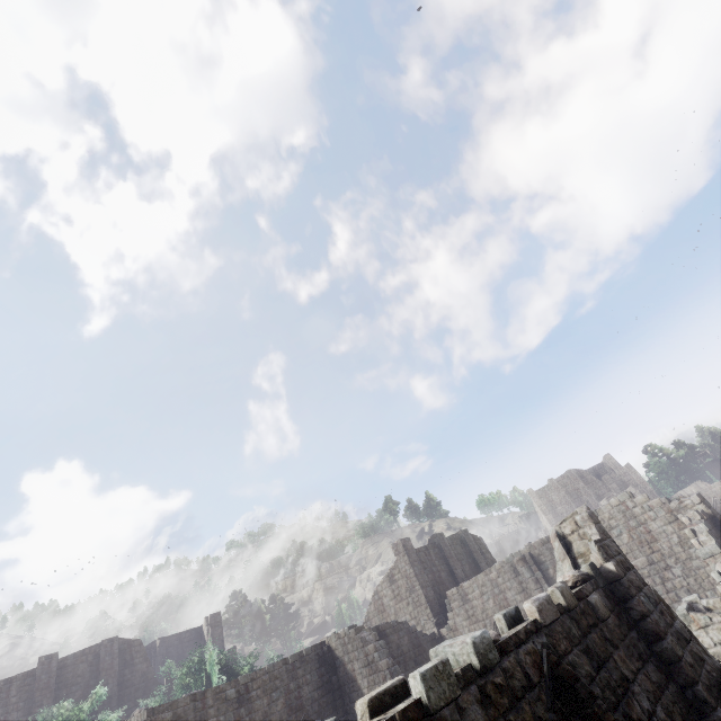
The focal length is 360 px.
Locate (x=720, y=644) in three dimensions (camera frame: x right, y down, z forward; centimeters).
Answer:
(1011, 799, 1012)

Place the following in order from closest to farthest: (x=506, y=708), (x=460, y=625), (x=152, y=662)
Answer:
(x=506, y=708) < (x=460, y=625) < (x=152, y=662)

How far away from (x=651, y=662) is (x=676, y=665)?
20.9 inches

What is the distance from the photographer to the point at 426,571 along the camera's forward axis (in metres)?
31.1

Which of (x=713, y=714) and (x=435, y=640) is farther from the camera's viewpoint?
(x=435, y=640)

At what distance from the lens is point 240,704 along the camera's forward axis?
59.5 ft

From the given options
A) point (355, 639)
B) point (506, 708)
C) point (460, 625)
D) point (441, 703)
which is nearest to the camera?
point (441, 703)

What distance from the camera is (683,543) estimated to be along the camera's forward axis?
717 inches

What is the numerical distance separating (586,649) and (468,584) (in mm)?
23406

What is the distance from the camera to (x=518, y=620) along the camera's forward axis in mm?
6145

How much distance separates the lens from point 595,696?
17.5ft

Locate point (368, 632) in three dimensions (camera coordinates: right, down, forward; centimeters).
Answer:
(48, 1542, 2044)

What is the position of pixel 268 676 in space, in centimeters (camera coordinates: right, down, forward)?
(-500, 1720, 1962)

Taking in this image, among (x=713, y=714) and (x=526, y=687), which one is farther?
(x=713, y=714)

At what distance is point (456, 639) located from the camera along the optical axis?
4.95m

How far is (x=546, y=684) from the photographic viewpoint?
16.1ft

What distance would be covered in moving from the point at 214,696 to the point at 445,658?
20.5 meters

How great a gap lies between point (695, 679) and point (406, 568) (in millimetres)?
26467

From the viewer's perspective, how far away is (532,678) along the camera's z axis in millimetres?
4871

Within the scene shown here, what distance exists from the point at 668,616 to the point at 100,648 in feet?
143

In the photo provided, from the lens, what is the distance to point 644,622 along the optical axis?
7.32 m

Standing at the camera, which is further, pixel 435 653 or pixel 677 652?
pixel 677 652

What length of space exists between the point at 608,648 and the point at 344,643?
64.5 ft
